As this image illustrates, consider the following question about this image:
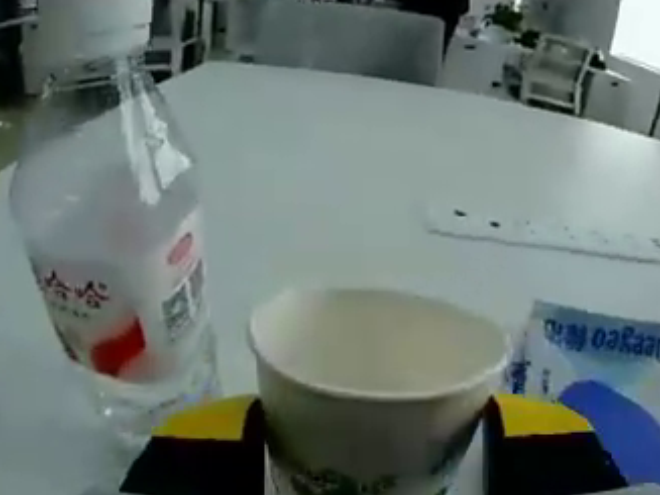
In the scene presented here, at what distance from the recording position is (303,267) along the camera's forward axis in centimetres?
28.6

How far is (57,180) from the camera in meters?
0.090

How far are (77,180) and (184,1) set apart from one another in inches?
112.12

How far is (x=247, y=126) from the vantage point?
51.1 centimetres

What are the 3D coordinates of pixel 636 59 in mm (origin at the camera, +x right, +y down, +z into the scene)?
(2721, -1645, 2808)

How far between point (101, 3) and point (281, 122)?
0.476 m

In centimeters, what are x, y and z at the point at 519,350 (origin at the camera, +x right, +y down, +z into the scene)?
(10.7, 6.1, 22.4)

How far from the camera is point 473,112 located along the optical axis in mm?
693

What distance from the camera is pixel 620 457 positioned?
0.494ft

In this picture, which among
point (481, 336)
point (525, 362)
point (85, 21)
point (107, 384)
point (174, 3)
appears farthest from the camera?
point (174, 3)

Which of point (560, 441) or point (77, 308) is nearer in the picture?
point (560, 441)

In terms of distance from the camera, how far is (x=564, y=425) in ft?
0.269

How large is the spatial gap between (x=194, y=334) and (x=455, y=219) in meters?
0.280

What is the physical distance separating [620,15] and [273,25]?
13.032ft

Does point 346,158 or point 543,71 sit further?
point 543,71

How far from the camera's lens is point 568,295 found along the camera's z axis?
27.9 cm

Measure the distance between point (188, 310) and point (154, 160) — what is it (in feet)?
0.153

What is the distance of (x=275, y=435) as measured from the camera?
3.80 inches

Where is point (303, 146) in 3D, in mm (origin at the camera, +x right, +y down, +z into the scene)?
(-31, -113, 472)

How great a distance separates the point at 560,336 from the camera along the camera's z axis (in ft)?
0.721

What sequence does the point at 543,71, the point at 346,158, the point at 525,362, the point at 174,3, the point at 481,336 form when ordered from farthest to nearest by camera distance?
the point at 543,71 → the point at 174,3 → the point at 346,158 → the point at 525,362 → the point at 481,336

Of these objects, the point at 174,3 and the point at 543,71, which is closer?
the point at 174,3

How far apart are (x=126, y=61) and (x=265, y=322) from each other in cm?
7.4
